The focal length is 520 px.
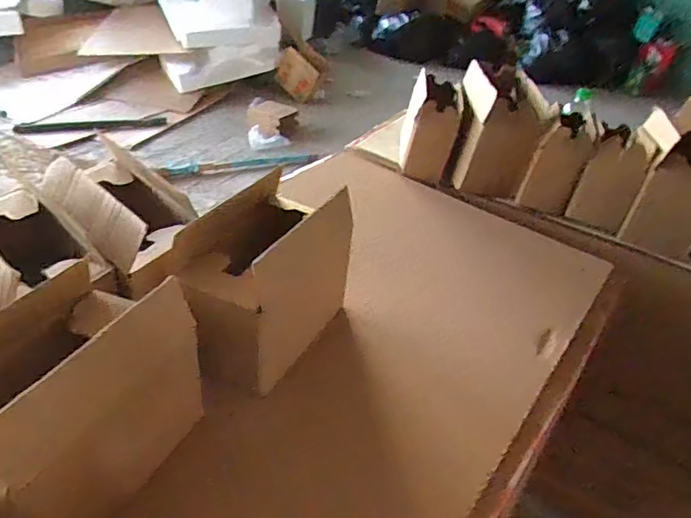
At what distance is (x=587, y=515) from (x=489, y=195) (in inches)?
34.11

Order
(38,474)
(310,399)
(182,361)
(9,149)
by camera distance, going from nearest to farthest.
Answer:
(38,474) < (182,361) < (310,399) < (9,149)

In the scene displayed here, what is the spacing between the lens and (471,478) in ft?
2.06

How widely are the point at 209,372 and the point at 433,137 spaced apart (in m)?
0.75

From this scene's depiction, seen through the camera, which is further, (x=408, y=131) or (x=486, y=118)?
(x=408, y=131)

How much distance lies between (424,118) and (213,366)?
2.449 feet

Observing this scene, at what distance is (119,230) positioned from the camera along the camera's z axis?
620 mm

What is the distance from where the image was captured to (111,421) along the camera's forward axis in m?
0.50

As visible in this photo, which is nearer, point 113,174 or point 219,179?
point 113,174

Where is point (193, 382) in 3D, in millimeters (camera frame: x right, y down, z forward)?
(-174, 143, 599)

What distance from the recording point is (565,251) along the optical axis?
1055mm

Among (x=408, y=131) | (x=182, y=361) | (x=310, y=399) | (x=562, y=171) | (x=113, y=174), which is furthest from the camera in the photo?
(x=408, y=131)

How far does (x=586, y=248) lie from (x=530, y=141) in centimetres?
25.8

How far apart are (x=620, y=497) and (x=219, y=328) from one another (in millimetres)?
1097

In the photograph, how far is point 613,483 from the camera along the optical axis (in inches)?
49.46

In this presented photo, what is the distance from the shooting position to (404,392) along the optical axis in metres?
0.72

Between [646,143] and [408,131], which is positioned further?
[408,131]

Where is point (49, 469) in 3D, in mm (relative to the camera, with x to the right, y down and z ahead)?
(-251, 179, 442)

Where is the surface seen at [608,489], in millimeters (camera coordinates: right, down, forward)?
(643, 564, 1273)

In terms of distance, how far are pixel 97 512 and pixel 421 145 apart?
959mm

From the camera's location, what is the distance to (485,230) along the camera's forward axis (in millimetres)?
1186

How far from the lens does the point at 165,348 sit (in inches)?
21.47

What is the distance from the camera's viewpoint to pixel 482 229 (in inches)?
46.93
